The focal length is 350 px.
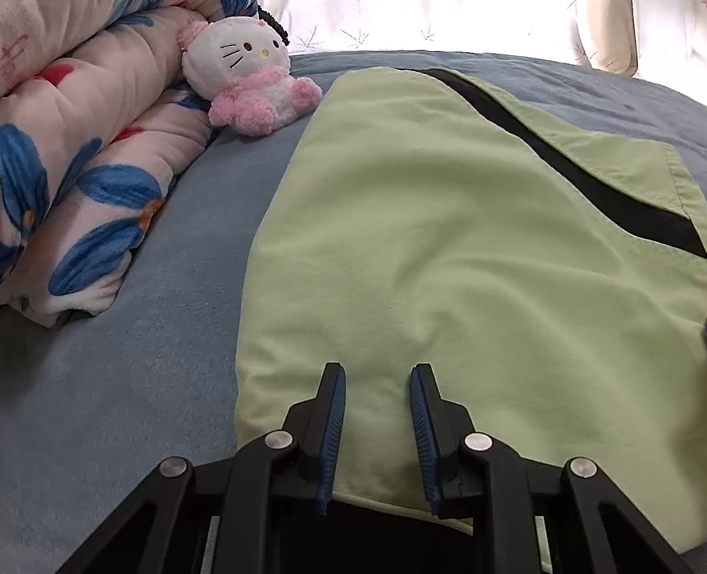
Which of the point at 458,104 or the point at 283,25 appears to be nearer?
the point at 458,104

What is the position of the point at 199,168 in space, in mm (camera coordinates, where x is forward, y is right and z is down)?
(398, -198, -151)

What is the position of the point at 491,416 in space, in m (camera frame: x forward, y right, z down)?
(0.104, 0.045, 0.043)

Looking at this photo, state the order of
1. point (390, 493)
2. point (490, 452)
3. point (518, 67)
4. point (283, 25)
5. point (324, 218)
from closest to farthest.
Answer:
point (490, 452), point (390, 493), point (324, 218), point (518, 67), point (283, 25)

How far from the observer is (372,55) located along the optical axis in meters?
0.670

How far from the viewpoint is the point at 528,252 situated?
5.88 inches

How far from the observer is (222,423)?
189 millimetres

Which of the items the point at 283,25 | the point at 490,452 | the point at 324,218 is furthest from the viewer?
the point at 283,25

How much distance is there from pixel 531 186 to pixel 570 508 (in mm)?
157

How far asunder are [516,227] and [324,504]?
147mm

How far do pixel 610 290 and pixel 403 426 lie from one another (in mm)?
115

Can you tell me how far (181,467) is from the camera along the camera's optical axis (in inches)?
2.58

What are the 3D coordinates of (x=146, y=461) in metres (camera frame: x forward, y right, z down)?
(0.173, -0.133, 0.110)

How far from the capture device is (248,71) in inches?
14.96

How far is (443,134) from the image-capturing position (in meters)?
0.178

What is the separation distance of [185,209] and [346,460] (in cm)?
33.6

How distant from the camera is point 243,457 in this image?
0.071m

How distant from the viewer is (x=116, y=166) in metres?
0.283

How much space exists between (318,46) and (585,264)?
2.847 ft

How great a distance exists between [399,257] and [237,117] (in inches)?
14.52

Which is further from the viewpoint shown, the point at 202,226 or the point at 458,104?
the point at 202,226

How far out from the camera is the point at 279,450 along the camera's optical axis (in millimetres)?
74

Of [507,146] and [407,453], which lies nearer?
[407,453]
